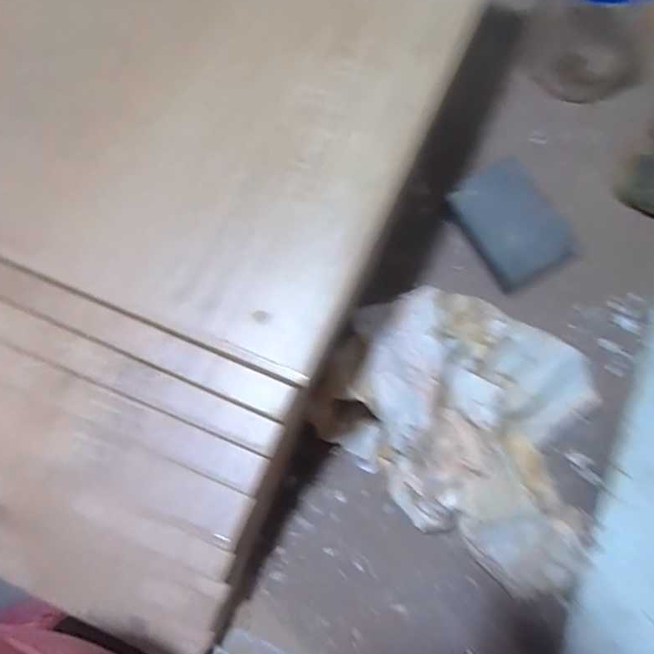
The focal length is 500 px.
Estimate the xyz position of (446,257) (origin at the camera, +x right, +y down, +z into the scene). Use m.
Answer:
(0.105, -0.060, 0.438)

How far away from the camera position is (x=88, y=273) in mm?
292

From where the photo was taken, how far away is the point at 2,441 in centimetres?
33.8

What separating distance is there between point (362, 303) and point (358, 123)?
0.139 meters

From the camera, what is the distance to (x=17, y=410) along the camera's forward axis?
1.083 ft

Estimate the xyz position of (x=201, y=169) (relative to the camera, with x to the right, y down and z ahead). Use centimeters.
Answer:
(-7.4, -9.3, 30.5)

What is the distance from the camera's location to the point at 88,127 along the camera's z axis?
1.040 feet

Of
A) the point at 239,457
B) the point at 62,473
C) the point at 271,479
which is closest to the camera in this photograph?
the point at 239,457

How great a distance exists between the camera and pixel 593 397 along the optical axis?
0.377 m

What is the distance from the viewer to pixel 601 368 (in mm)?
395

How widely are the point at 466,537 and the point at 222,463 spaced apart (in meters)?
0.180

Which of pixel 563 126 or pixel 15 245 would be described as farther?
pixel 563 126

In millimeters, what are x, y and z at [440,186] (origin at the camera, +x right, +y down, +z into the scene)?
(103, -127, 457)

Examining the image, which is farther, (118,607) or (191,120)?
(118,607)

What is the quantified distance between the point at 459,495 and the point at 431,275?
182 millimetres

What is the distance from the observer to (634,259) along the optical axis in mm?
417

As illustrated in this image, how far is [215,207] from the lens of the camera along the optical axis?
297mm

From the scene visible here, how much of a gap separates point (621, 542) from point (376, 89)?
14.82 inches

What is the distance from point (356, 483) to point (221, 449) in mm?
138

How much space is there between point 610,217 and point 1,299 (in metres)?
0.462

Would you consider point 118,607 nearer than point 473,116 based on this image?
Yes

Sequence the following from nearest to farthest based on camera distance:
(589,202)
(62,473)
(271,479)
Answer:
(62,473)
(271,479)
(589,202)

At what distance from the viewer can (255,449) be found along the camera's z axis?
28.4 centimetres
